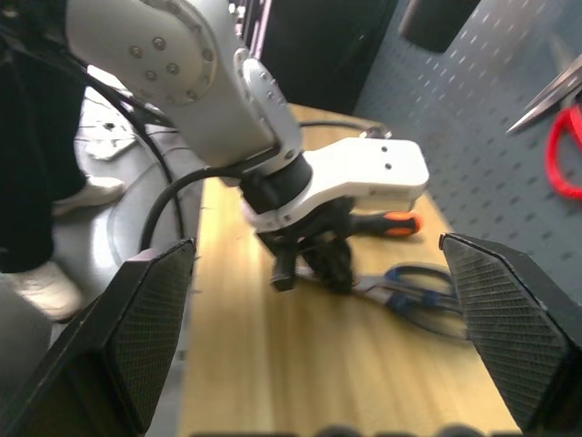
what is distance of the surface at (292, 309) to the camera
Options: 5.9 in | 10.9 in
10.9 in

what is distance of the surface at (509, 395) to the camera
Options: 1.5 in | 2.9 in | 0.8 in | 0.4 in
2.9 in

what is distance of the surface at (284, 166) to the camera
Options: 8.3 in | 4.4 in
8.3 in

what is distance of the surface at (337, 176) to the camera
Options: 8.6 in | 73.8 in | 17.6 in | 36.0 in
8.6 in

what is distance of the surface at (261, 137) to the camera
Options: 10.8 in | 5.5 in | 7.7 in
7.7 in

what is distance of the surface at (121, 270) to the camera
Options: 4.8 in | 3.0 in | 7.6 in
3.0 in

What's the distance to the surface at (95, 394) from the camera position?
Options: 7.9 in | 2.4 in | 3.6 in | 5.3 in
2.4 in

Find the real distance, not the image one, between the surface at (261, 137) and the surface at (95, 394).
Options: 6.1 in | 22.2 in | 11.7 in | 3.2 in
6.1 in

